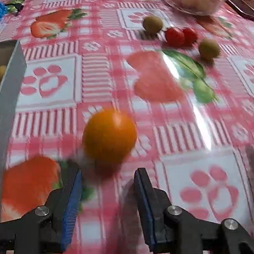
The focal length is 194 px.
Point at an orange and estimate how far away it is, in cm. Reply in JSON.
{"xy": [109, 135], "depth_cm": 11.1}
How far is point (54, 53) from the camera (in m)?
0.200
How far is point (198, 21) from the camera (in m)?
0.253
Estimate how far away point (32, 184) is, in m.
0.124
